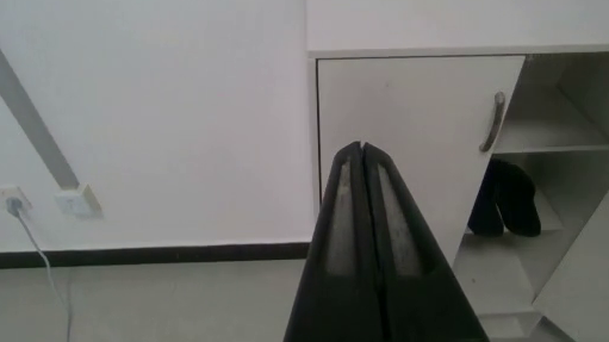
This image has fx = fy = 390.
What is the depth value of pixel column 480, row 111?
Somewhere near 50.4 cm.
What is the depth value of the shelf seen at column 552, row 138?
Somewhere near 64.0 cm.
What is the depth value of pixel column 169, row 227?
Somewhere near 110.2 cm.
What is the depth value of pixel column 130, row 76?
Somewhere near 79.9 cm.
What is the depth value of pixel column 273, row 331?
Somewhere near 104.1 cm.
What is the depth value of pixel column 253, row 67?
Somewhere near 78.0 cm.
